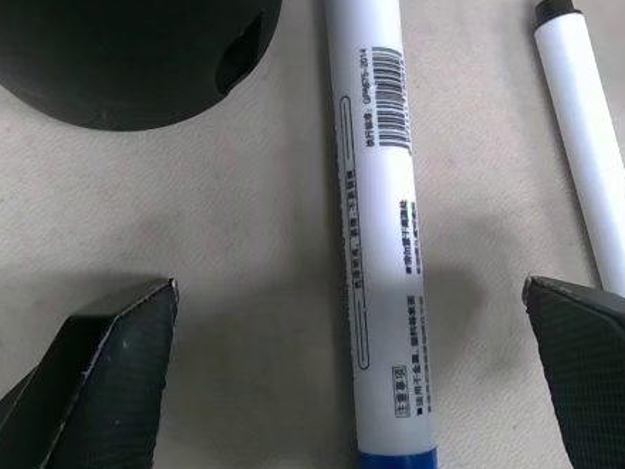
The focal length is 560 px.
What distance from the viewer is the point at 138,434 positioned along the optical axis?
3.04 inches

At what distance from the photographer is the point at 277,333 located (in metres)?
0.105

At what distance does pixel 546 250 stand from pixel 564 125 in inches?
1.06

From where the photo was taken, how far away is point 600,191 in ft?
0.374

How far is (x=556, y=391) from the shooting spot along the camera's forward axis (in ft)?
0.290

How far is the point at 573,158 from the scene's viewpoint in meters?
0.117

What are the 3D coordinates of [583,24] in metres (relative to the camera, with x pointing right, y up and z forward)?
(0.058, 0.045, 0.122)

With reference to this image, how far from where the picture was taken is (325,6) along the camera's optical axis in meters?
0.117

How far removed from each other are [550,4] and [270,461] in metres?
0.111

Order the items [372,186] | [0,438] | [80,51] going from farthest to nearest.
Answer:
1. [372,186]
2. [80,51]
3. [0,438]

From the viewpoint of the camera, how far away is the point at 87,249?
0.103 m

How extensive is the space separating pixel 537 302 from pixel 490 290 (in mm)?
18

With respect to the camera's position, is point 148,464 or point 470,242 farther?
point 470,242

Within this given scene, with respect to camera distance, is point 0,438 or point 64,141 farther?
point 64,141

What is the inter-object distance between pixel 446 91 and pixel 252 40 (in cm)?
4.4

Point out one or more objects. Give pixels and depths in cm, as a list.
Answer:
- blue-capped marker (382, 233): 10.0 cm

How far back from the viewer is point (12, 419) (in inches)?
2.40

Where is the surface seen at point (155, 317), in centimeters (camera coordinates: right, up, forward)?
(-2.5, -1.3, 8.8)
